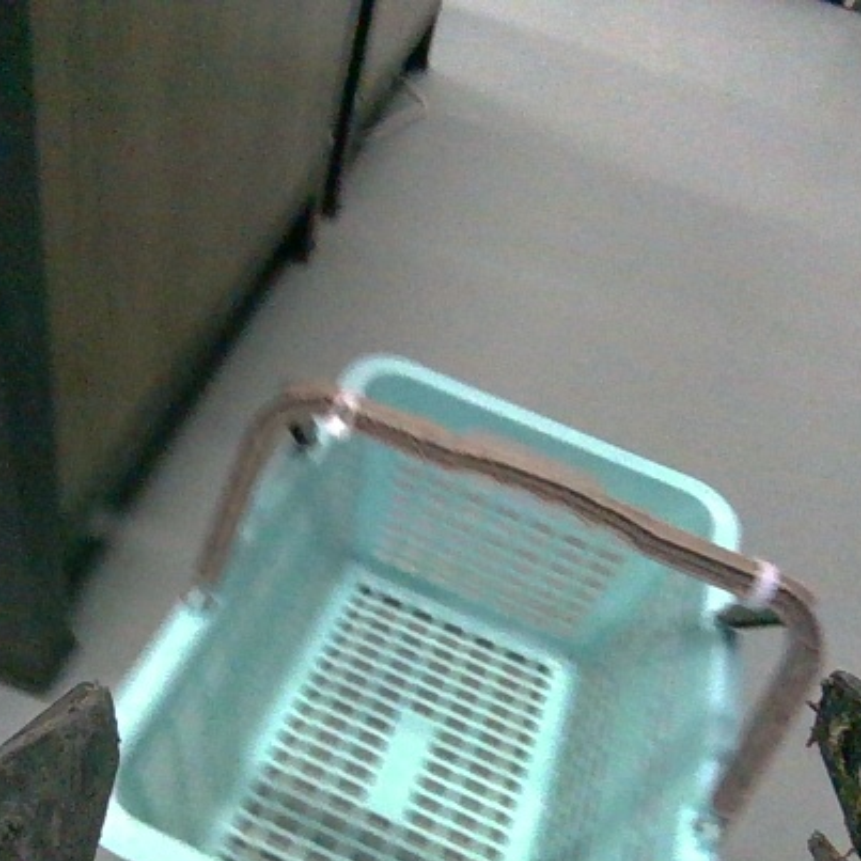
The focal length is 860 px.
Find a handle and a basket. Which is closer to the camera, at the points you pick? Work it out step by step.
Handle: pixel (543, 479), depth ≈ 37.5 cm
Basket: pixel (434, 763), depth ≈ 61.7 cm
Depths: 37.5 < 61.7
Closer to the camera: handle
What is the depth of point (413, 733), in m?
0.63
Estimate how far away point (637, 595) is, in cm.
62.9
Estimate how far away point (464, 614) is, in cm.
70.3
